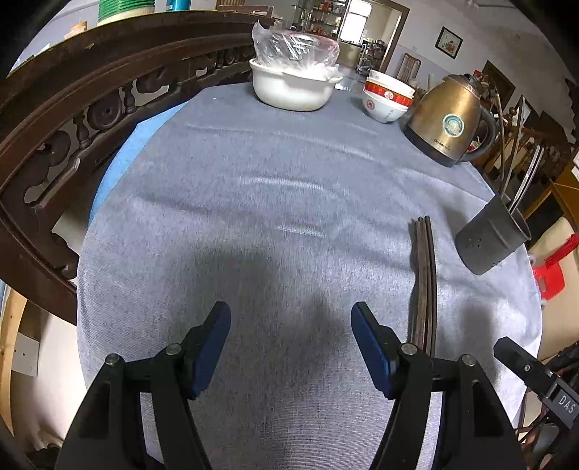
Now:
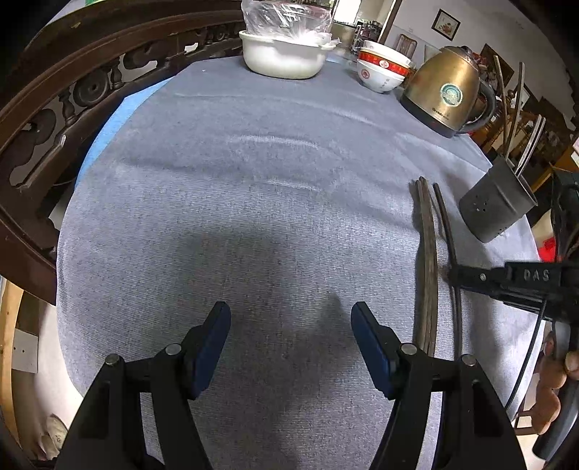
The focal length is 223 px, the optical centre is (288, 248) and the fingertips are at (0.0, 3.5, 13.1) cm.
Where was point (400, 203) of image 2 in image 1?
[397, 244]
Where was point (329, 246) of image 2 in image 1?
[331, 289]
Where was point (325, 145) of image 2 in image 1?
[330, 187]
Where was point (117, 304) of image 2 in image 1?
[140, 335]
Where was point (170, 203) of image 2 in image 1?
[188, 243]
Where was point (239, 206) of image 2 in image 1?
[252, 252]
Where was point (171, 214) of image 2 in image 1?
[189, 255]
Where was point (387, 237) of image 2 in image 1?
[383, 279]
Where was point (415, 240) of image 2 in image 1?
[409, 281]
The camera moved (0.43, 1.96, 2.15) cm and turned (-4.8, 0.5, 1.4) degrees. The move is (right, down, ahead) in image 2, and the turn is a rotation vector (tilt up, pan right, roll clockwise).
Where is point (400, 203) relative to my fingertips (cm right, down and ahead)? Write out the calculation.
Same point in image 1: (397, 244)
Lens distortion: too large to triangulate
Depth ≈ 20.3 cm
Right of the camera ≈ 11.3 cm
Down from the camera ≈ -4.5 cm
Offset = (right, down, depth) − fingertips = (11.3, -4.5, 20.3) − (0.0, 3.5, 13.1) = (11.3, -8.0, 7.2) cm
Would closing now pinch that exact spot? no
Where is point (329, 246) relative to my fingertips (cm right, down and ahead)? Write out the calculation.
Same point in image 1: (331, 289)
Lens distortion: small
Corrected for the turn = (331, 289) rotated by (4.8, -0.5, -1.4) degrees = (329, 269)
Disparity in y = 269 − 246 = 23 px
Pixels from centre = 269 − 248 = 21 px
Depth = (focal length × move down − pixels from centre × move ahead) ÷ disparity = (223 × 1.96 − 21 × 2.15) ÷ 23 = (437.08 − 45.15) ÷ 23 = 391.93 ÷ 23 = 17.0 cm
Right of the camera = (x − centre x) × depth ÷ focal length = (329 − 288) × 17.0 ÷ 223 = 3.1 cm
Down from the camera = (y − centre y) × depth ÷ focal length = (246 − 248) × 17.0 ÷ 223 = -0.2 cm
Offset = (right, down, depth) − fingertips = (3.1, -0.2, 17.0) − (0.0, 3.5, 13.1) = (3.1, -3.7, 3.9) cm
Would closing now pinch that exact spot? no
